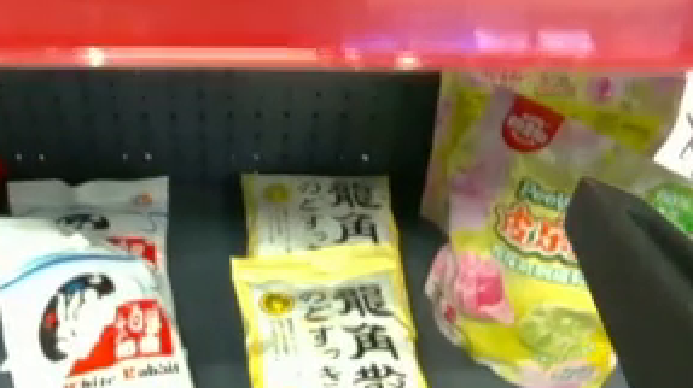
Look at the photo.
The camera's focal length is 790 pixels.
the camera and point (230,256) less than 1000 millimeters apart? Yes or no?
Yes
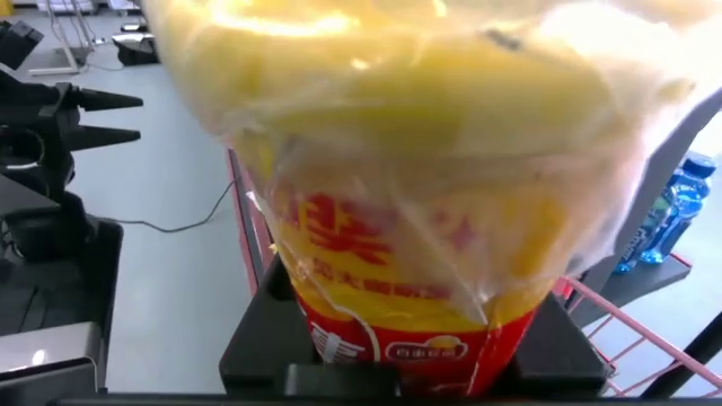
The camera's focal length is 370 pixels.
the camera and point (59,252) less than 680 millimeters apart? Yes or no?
Yes
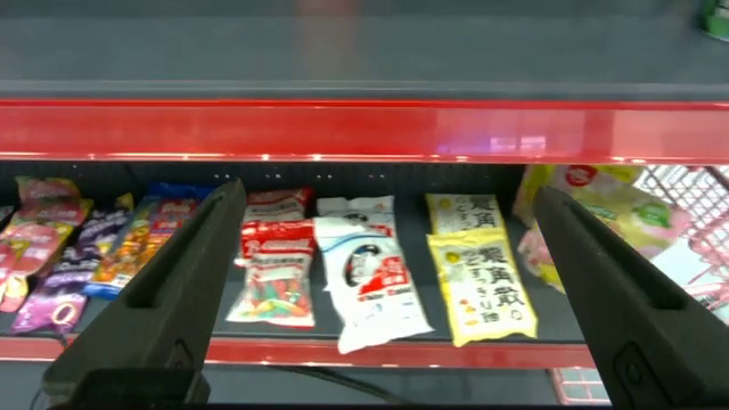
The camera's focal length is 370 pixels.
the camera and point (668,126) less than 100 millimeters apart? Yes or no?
No
